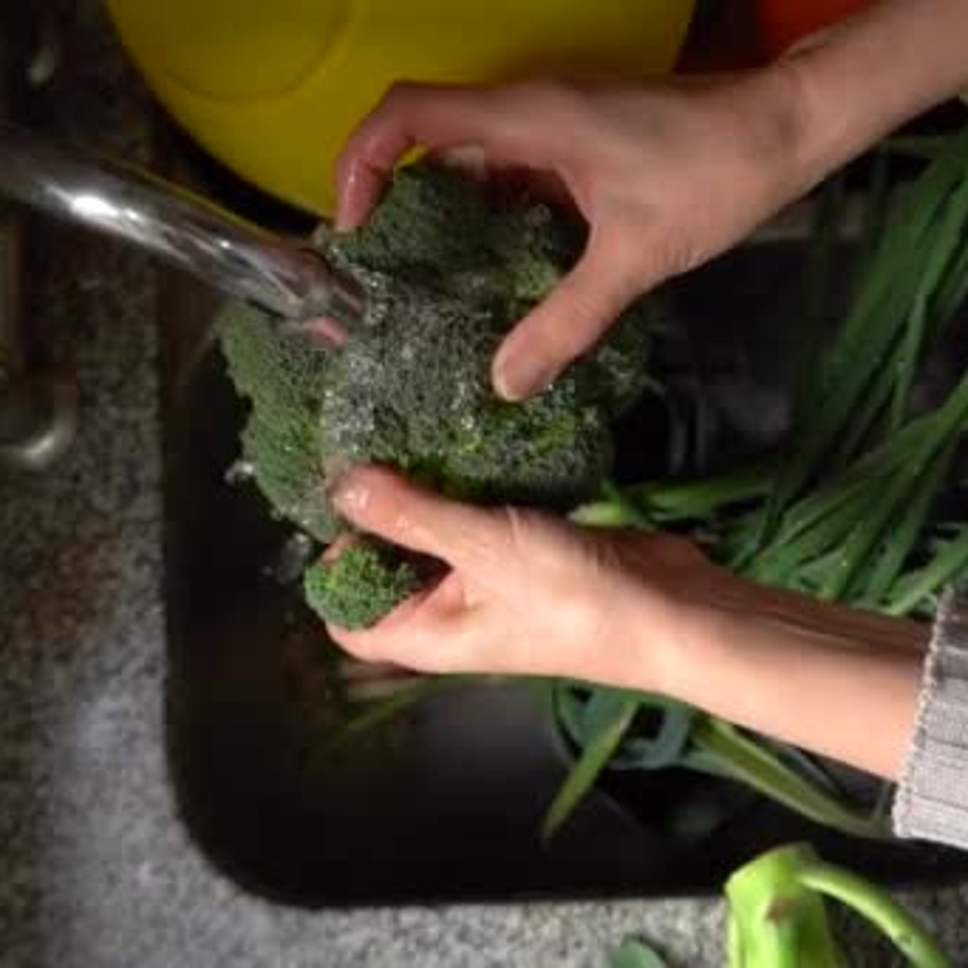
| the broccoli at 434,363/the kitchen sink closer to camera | The broccoli. |
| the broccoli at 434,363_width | 5.7 inches. |
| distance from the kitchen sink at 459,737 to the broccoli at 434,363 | 13.5 inches. |
